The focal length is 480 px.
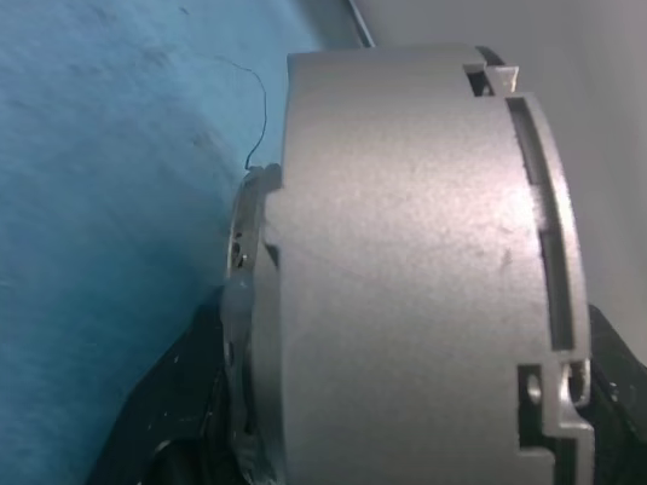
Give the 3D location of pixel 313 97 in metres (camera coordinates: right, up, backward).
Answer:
(-0.001, 0.021, -0.070)

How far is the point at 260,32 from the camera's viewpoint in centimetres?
22.8

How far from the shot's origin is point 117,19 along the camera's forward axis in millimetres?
125

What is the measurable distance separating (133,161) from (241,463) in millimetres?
73

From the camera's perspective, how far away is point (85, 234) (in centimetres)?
9.1

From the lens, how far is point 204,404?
2.56 inches

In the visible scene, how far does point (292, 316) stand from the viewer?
0.058m

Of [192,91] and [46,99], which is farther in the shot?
[192,91]

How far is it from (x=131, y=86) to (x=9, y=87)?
0.035 m

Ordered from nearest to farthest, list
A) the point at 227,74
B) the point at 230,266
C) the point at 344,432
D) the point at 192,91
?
1. the point at 344,432
2. the point at 230,266
3. the point at 192,91
4. the point at 227,74

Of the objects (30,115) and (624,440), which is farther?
(30,115)

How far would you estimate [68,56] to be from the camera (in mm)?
104

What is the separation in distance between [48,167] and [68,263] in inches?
0.78

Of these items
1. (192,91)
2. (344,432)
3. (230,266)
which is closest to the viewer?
(344,432)

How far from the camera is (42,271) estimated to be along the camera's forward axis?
81 millimetres

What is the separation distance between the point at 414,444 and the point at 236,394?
2.7 centimetres

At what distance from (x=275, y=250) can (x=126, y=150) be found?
6.8cm

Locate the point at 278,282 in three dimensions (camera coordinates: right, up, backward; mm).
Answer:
(-6, -6, -65)

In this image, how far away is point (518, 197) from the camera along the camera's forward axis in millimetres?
61

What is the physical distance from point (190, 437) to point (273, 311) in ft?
0.064

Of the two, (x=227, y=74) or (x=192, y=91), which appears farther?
(x=227, y=74)

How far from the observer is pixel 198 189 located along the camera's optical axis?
131 mm

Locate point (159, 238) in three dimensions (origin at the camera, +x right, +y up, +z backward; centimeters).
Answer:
(-3.8, 0.1, -10.8)
